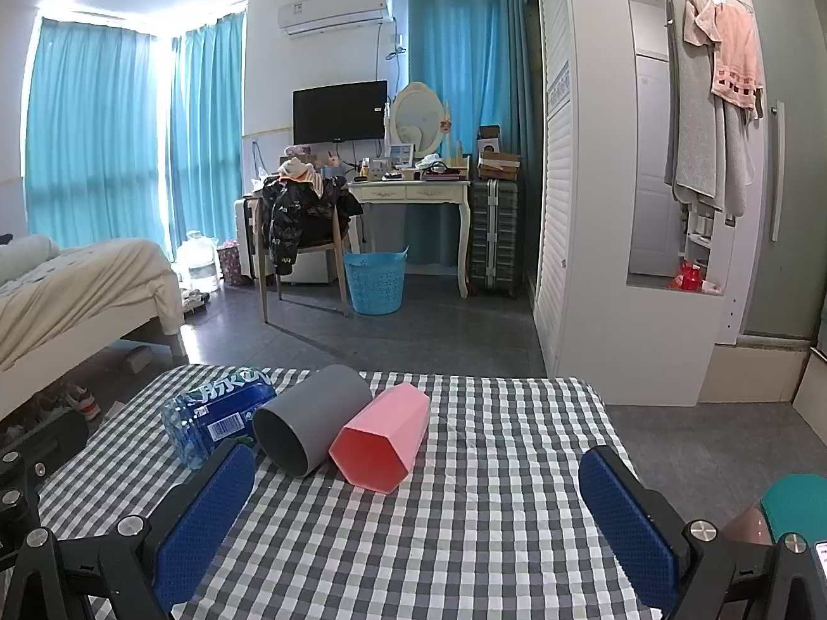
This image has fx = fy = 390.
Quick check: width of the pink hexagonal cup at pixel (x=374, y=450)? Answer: About 0.059 m, judging by the image.
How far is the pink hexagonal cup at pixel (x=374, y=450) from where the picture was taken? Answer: About 0.291 m from the camera.
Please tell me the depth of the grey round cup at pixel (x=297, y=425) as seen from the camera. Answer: Maybe 0.298 m.
